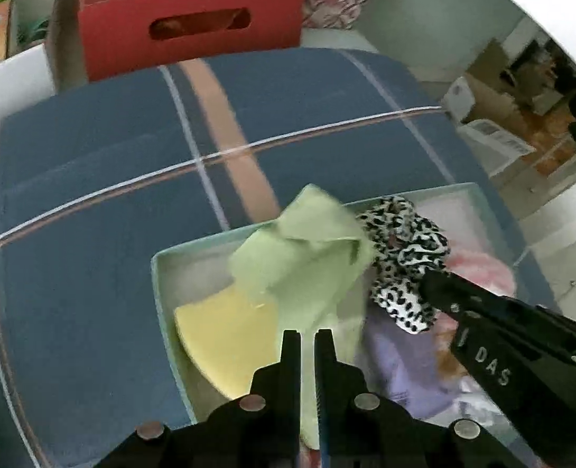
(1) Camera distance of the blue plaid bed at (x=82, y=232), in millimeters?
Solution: I'd say 204 mm.
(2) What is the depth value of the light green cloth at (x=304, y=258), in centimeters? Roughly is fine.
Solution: Its depth is about 19 cm.
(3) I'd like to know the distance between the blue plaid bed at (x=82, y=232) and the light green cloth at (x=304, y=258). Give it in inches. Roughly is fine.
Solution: Around 6 in, point to point.
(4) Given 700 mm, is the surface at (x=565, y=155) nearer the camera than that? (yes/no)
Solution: no
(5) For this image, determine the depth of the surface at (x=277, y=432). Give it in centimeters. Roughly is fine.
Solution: 7 cm.
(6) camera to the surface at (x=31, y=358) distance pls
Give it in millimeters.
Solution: I'd estimate 156 mm.
